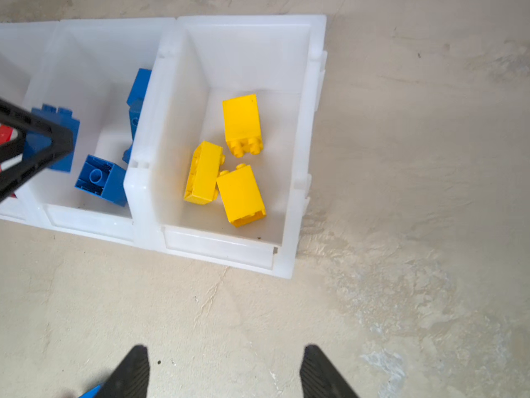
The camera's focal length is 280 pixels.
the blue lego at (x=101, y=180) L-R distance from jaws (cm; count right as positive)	-11.5
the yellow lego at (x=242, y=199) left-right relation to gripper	right
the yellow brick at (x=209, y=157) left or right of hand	left
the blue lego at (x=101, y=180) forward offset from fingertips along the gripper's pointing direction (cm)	18.6
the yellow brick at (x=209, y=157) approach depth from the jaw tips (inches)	7.1
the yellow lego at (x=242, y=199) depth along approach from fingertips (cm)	15.2
